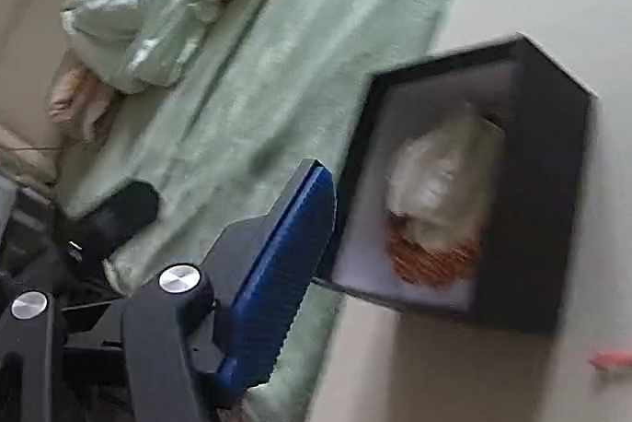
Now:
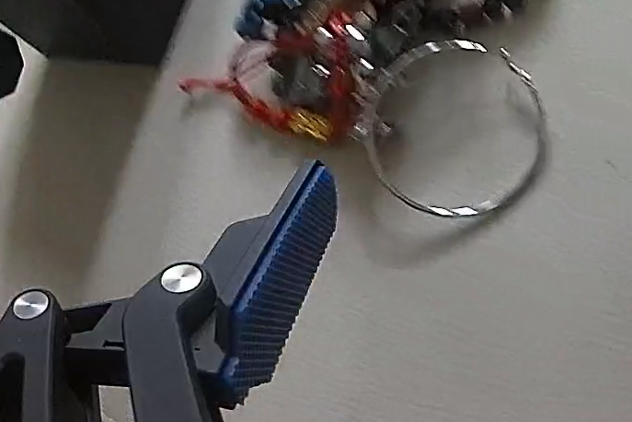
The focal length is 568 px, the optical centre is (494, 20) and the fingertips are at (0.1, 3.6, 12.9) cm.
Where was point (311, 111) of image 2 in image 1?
out of view
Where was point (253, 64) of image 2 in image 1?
out of view
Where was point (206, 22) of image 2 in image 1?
[600, 275]
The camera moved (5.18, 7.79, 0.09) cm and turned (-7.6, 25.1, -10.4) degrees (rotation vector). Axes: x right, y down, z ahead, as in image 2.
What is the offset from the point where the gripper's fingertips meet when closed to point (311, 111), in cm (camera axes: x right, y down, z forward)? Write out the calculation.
In image 1: out of view, so can't triangulate
Depth ≈ 17.8 cm
Right of the camera ≈ -6.0 cm
Down from the camera ≈ 3.0 cm
From the fingertips = (right, down, depth) - fingertips = (-6.0, 3.0, 17.8) - (0.1, 3.6, 12.9) = (-6.1, -0.6, 4.9) cm
Between the fingers? no
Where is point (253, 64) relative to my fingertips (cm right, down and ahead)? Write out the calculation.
In image 1: out of view, so can't triangulate
Depth ≈ 19.6 cm
Right of the camera ≈ -8.9 cm
Down from the camera ≈ 1.6 cm
From the fingertips = (right, down, depth) - fingertips = (-8.9, 1.6, 19.6) - (0.1, 3.6, 12.9) = (-9.0, -2.0, 6.7) cm
Between the fingers? no
